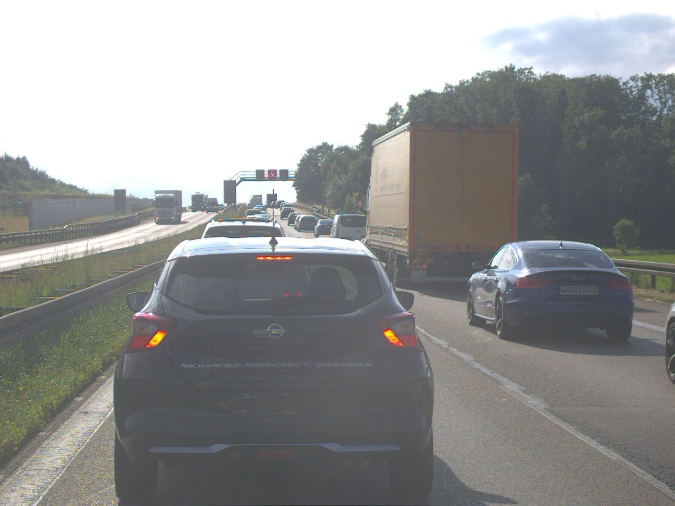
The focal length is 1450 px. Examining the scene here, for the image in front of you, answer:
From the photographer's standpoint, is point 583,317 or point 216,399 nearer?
point 216,399

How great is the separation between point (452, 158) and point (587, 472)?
2474 cm

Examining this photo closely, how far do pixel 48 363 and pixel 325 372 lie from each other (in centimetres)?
648

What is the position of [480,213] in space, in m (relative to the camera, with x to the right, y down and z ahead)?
(3.32, -0.91, 33.73)

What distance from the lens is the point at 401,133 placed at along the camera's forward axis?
38.9 meters

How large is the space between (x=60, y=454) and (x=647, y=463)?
3914mm

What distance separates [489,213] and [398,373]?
86.5ft

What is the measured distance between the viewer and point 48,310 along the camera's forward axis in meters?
14.9

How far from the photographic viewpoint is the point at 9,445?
9.38 meters

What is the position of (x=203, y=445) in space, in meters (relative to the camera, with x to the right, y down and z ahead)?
(-0.70, 0.99, 7.49)

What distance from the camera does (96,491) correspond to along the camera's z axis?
27.8 feet

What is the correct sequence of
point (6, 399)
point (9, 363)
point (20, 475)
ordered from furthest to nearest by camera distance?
1. point (9, 363)
2. point (6, 399)
3. point (20, 475)

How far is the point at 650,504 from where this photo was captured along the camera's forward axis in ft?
26.4

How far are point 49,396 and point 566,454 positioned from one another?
454 centimetres

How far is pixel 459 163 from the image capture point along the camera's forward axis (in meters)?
33.7

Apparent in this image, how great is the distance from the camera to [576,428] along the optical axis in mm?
11198

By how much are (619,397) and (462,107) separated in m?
20.5

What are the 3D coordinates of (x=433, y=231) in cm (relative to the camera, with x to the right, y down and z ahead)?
(224, -49, 3368)

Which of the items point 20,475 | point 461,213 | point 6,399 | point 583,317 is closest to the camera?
point 20,475

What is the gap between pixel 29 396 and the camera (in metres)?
11.8

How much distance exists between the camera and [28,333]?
1347cm

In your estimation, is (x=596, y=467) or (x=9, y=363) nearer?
(x=596, y=467)

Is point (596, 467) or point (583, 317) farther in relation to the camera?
point (583, 317)
